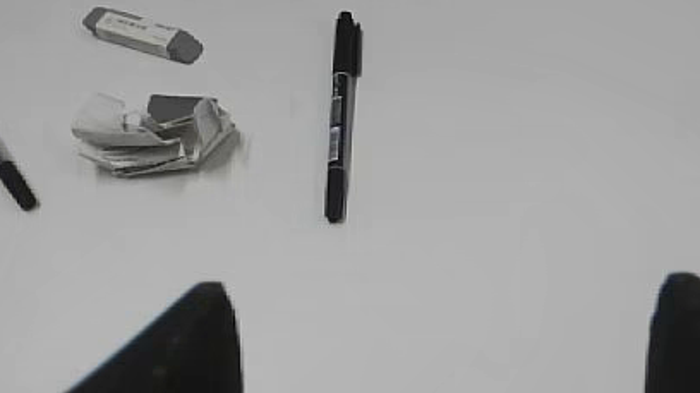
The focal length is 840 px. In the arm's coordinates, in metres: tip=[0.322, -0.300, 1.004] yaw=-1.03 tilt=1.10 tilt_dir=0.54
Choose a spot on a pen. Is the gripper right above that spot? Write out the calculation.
Pen: pixel (337, 117)
Spot straight below the gripper: below the picture
Error right in the picture ≈ -0.051 m
Error up in the picture ≈ 0.231 m
Picture right, in the arm's axes = (cos(yaw), sin(yaw)) = (cos(-1.03), sin(-1.03)) = (0.515, -0.857)
Picture up, in the arm's axes = (-sin(yaw), cos(yaw)) = (0.857, 0.515)
Move = error right * picture right + error up * picture up = -0.051 * (0.515, -0.857) + 0.231 * (0.857, 0.515) = (0.172, 0.163) m
Target = tip + move = (0.322, -0.300) + (0.172, 0.163) = (0.494, -0.137) m
Distance to move = sqrt(0.172^2 + 0.163^2) = 0.237 m
Lined up (within 0.02 m)? 0.237 >= 0.02, so no
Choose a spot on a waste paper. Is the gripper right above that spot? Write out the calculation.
Waste paper: pixel (155, 133)
Spot straight below the gripper: below the picture
Error right in the picture ≈ -0.131 m
Error up in the picture ≈ 0.205 m
Picture right, in the arm's axes = (cos(yaw), sin(yaw)) = (cos(-1.03), sin(-1.03)) = (0.515, -0.857)
Picture up, in the arm's axes = (-sin(yaw), cos(yaw)) = (0.857, 0.515)
Move = error right * picture right + error up * picture up = -0.131 * (0.515, -0.857) + 0.205 * (0.857, 0.515) = (0.108, 0.218) m
Target = tip + move = (0.322, -0.300) + (0.108, 0.218) = (0.430, -0.082) m
Distance to move = sqrt(0.108^2 + 0.218^2) = 0.243 m
Lined up (within 0.02 m)? 0.243 >= 0.02, so no
